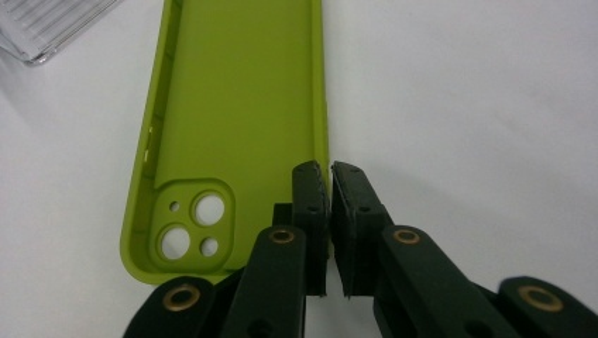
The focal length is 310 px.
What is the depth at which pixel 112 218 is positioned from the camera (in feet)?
0.424

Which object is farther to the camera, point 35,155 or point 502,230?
point 35,155

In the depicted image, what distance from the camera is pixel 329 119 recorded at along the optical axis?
13.2 centimetres

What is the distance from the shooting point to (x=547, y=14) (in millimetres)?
134

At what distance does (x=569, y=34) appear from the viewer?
0.130 meters

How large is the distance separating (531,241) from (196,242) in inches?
4.69

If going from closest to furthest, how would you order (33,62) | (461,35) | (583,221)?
(583,221) → (461,35) → (33,62)

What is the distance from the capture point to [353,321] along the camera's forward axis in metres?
0.106

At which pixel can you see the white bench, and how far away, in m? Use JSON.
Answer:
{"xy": [466, 99], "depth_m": 0.127}

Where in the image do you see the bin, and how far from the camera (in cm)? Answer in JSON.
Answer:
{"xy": [48, 27], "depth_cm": 16.8}

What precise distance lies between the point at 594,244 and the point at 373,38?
11.5cm

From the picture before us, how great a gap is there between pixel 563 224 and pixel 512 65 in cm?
6.7

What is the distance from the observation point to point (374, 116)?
129 millimetres

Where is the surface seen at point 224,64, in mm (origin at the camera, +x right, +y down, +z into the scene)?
(-31, -45, 131)

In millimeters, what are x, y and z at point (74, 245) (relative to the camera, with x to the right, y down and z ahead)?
(-94, 32, 128)

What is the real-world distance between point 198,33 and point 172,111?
0.147 ft

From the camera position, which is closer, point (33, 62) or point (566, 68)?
point (566, 68)

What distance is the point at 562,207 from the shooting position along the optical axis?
0.108 meters

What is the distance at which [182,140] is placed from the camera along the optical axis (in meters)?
0.121
